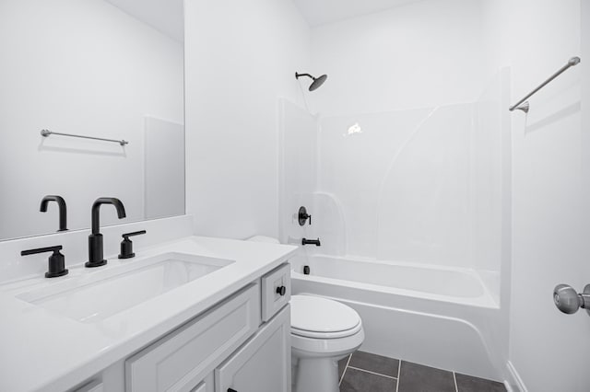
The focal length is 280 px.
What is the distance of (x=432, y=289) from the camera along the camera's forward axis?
2283 millimetres

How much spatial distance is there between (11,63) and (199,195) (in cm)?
80

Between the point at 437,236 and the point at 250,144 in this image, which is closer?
the point at 250,144

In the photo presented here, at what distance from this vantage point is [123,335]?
475 millimetres

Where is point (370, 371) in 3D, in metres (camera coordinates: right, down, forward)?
(0.46, 1.08, 1.74)

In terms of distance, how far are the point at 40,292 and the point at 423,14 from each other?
9.88 ft

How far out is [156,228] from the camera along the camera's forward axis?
1.17m

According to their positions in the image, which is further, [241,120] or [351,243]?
[351,243]

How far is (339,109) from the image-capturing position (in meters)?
2.74

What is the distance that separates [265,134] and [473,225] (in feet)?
5.89

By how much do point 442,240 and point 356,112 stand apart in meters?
1.37

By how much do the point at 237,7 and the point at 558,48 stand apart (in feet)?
5.23

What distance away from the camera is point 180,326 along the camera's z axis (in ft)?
2.01

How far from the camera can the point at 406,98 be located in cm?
250

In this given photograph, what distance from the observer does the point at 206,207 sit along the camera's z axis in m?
1.46

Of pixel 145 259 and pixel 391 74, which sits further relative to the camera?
pixel 391 74

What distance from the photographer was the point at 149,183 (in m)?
1.18

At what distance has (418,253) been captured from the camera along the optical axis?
244 cm

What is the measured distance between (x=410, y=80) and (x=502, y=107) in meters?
0.96

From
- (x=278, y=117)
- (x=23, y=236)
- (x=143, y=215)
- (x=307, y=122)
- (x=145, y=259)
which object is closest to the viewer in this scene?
(x=23, y=236)

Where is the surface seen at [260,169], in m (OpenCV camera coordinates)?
(-0.24, -0.18, 1.95)

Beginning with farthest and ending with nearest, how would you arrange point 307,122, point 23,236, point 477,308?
point 307,122, point 477,308, point 23,236

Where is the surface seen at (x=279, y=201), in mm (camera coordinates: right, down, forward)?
(-115, 45, 2148)
